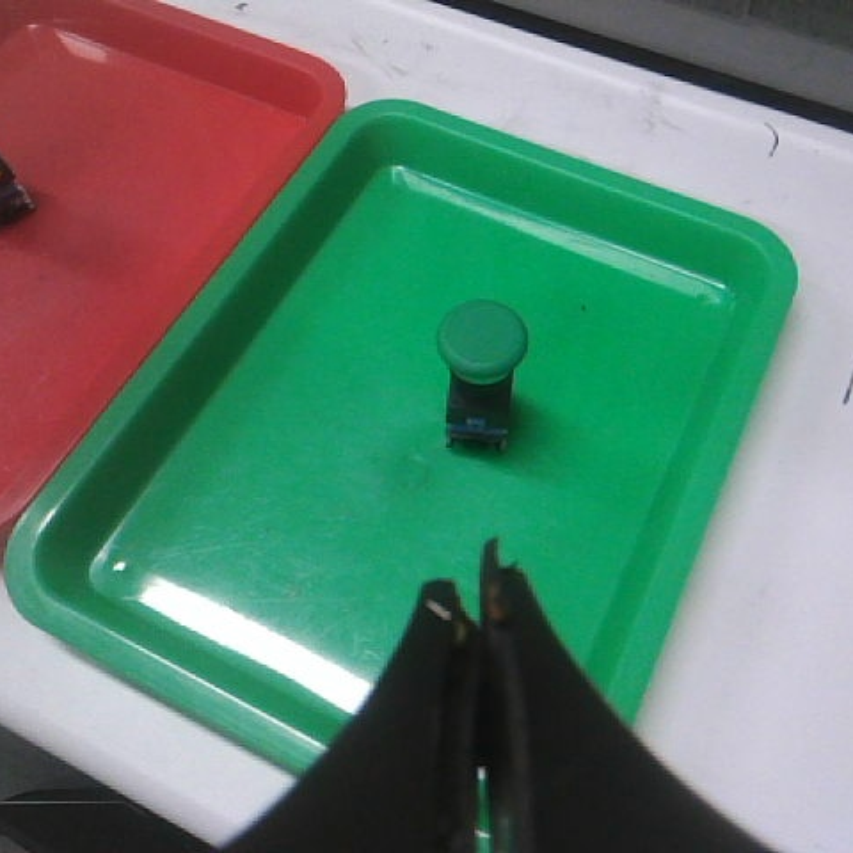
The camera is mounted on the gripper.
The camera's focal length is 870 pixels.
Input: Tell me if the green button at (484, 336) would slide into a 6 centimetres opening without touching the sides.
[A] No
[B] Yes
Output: [B]
